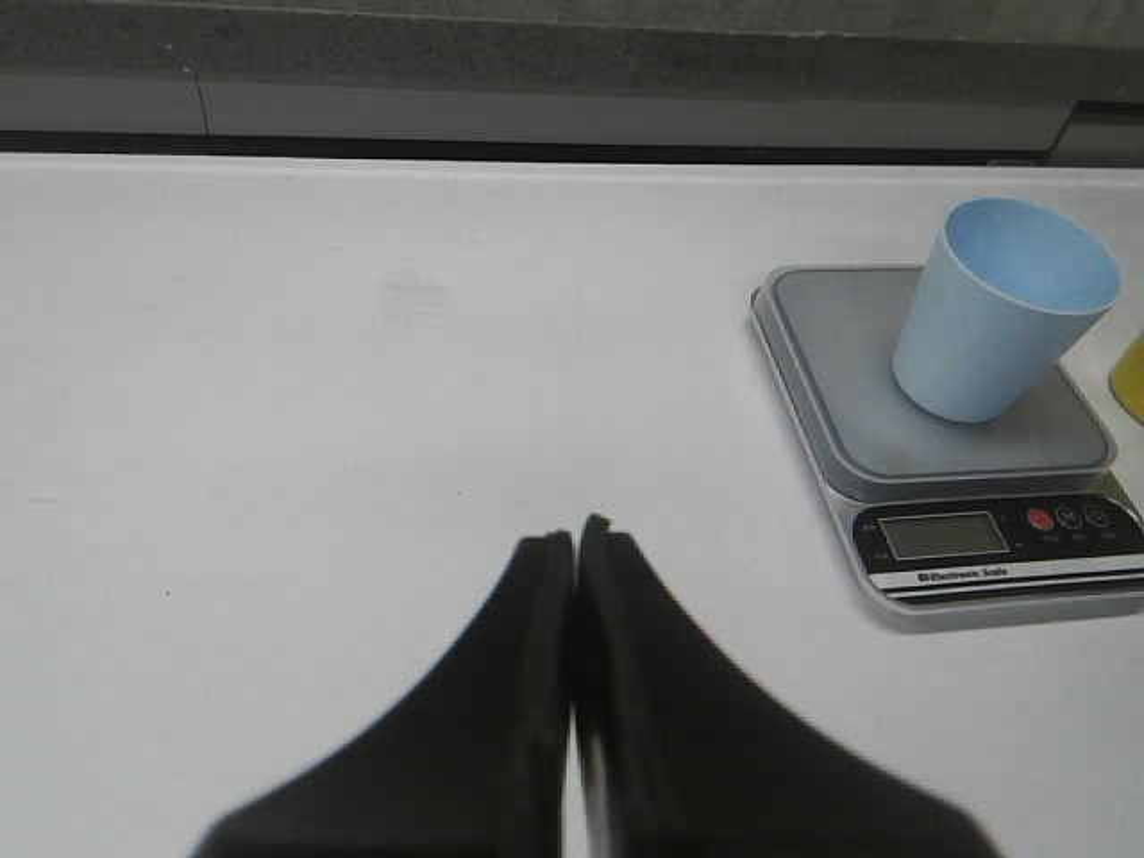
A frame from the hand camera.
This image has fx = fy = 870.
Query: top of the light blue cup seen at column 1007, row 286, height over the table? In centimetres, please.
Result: 12.1
